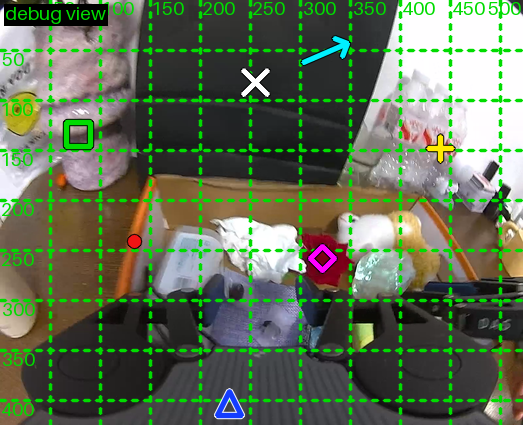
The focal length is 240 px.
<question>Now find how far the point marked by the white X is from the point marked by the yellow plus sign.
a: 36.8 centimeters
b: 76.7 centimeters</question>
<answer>a</answer>
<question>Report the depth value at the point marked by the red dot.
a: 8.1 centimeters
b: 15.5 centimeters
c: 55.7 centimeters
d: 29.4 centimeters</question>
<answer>b</answer>
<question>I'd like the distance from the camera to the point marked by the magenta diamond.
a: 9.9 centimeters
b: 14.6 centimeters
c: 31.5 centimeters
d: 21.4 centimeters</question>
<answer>d</answer>
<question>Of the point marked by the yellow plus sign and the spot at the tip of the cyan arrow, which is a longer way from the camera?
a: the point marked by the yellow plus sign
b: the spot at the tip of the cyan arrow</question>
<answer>a</answer>
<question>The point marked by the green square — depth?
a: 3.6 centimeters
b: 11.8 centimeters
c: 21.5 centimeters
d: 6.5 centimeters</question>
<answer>c</answer>
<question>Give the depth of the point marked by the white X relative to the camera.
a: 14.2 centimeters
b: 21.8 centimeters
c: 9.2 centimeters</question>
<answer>b</answer>
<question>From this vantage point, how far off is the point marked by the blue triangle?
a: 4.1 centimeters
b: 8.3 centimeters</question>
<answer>a</answer>
